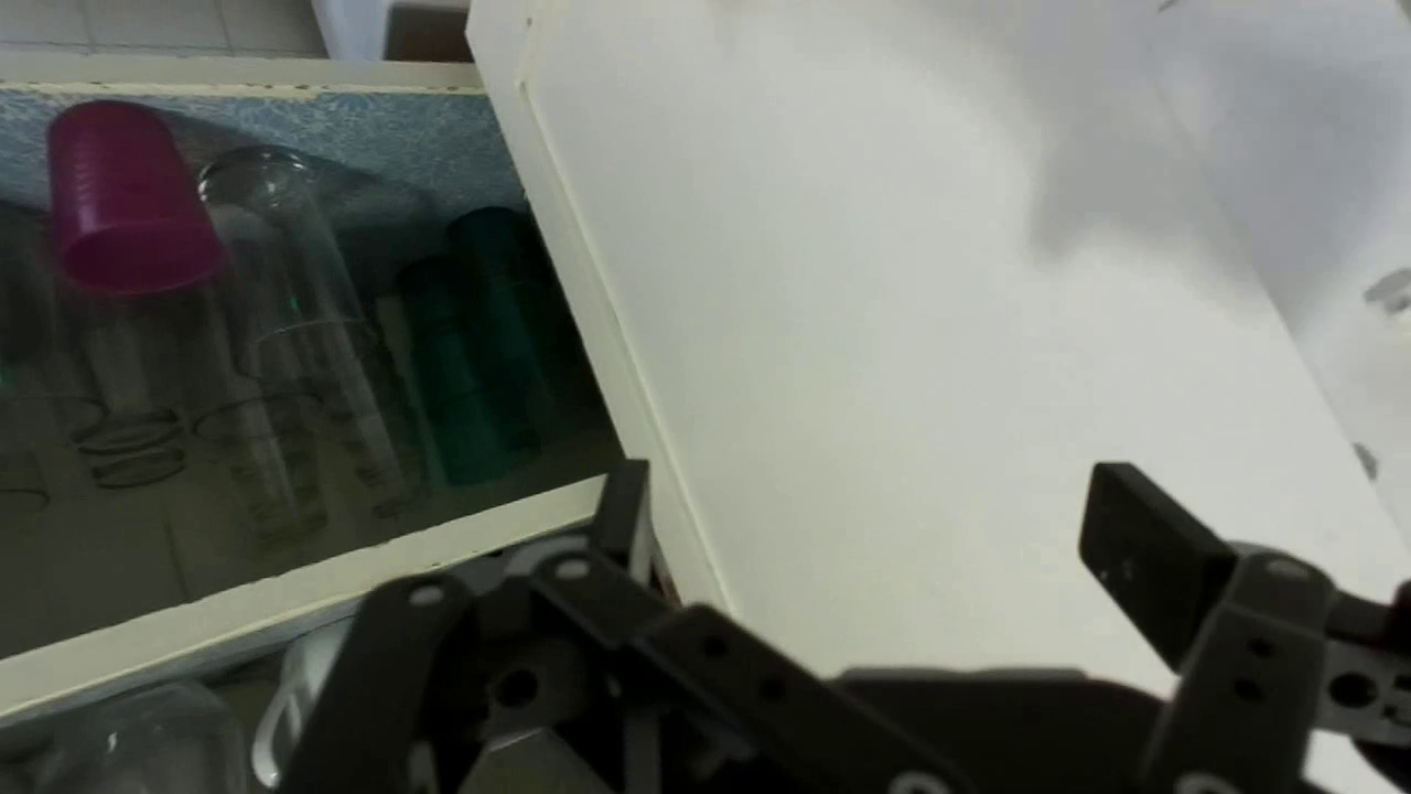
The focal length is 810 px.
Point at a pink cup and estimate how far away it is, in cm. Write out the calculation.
Pixel: (131, 199)
Edges: (101, 100), (149, 293)
Apparent span = √((149 - 101)² + (293 - 100)²) = 199 px
Actual span ≈ 10.4 cm
Distance from the camera = focal length × actual span / apparent span = 810 × 10.4 / 199 = 42.3 cm
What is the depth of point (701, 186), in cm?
39.4
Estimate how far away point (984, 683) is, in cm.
9.5
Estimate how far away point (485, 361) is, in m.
0.711
